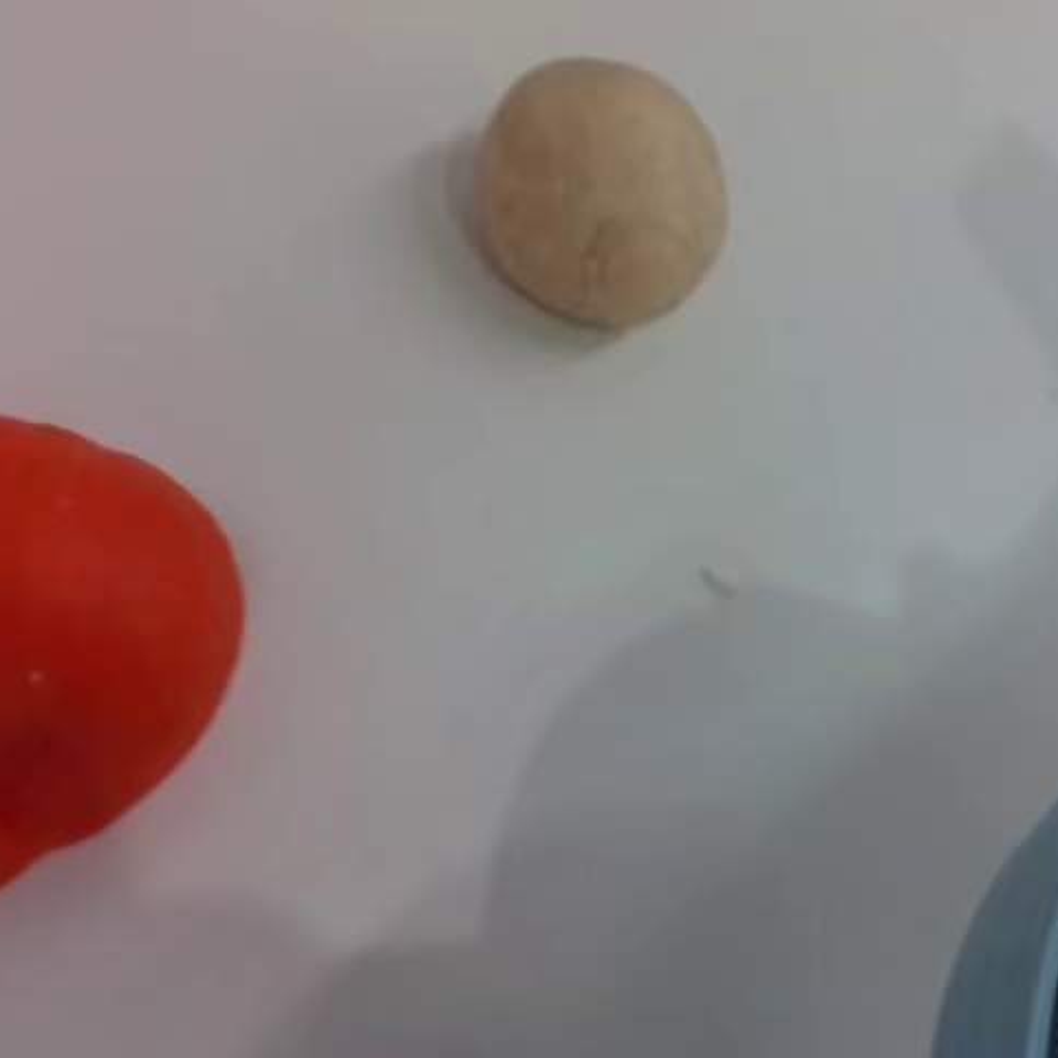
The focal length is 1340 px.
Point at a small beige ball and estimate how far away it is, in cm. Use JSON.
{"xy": [602, 197], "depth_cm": 29.6}
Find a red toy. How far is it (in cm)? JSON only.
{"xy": [73, 583], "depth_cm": 21.1}
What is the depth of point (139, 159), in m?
0.31
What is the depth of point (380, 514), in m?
0.29
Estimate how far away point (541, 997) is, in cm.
26.5
